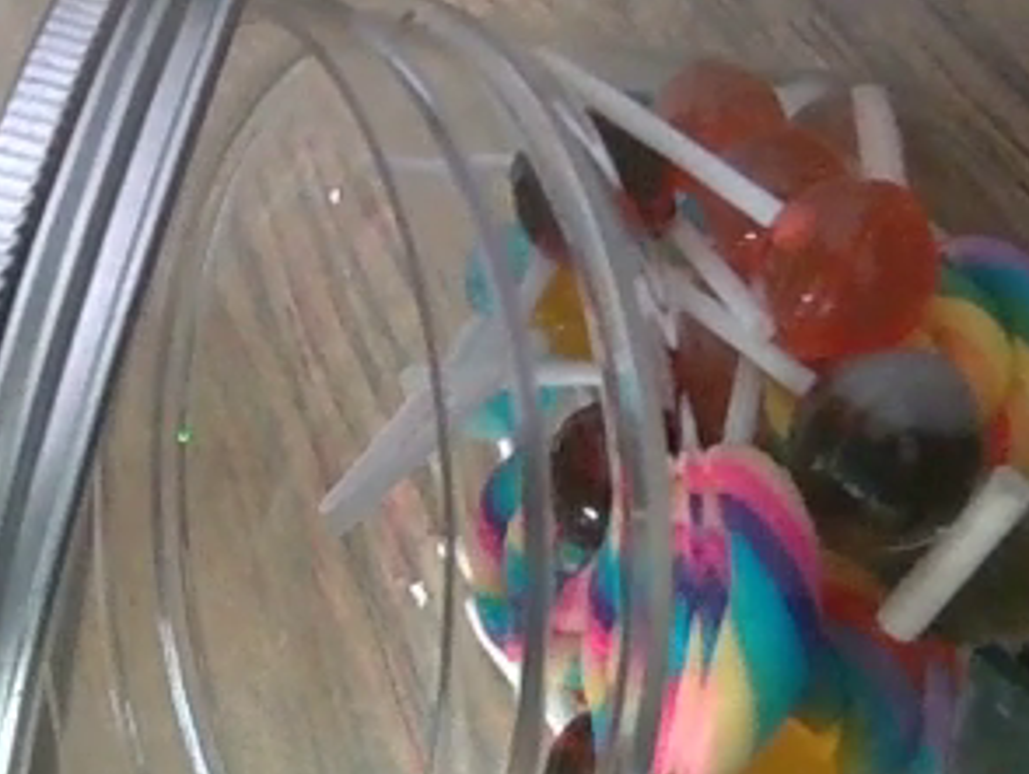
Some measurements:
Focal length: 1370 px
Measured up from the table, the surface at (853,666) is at twenty-six millimetres.
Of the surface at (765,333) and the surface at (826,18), the surface at (765,333) is higher.
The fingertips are fifty-seven millimetres off the table.
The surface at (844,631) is twenty-six millimetres above the table.
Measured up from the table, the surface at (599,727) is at forty-seven millimetres.
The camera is one hundred four millimetres above the table.
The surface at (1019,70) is zero millimetres above the table.
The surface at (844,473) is twenty-six millimetres above the table.
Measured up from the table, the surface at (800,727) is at thirty millimetres.
